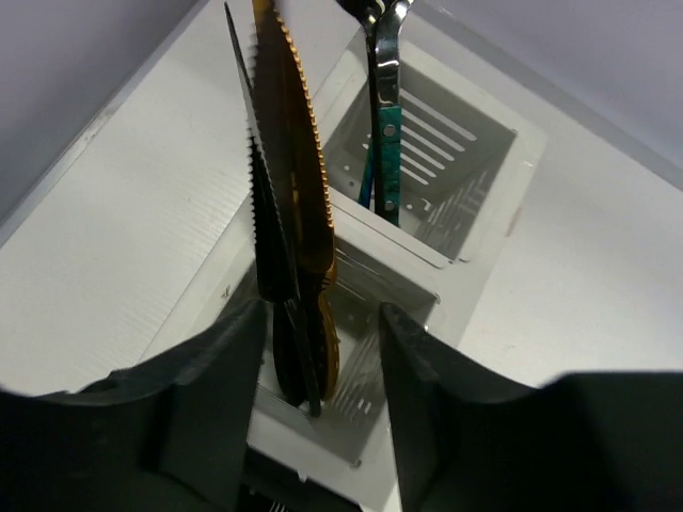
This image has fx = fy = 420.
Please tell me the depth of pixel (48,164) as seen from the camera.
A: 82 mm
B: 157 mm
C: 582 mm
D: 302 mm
D
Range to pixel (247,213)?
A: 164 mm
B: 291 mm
A
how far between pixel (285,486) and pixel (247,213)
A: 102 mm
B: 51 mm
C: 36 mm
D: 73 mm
A
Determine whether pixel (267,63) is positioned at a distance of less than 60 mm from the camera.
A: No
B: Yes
A
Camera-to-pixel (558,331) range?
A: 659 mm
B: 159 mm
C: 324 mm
C
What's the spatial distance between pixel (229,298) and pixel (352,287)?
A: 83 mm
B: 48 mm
A
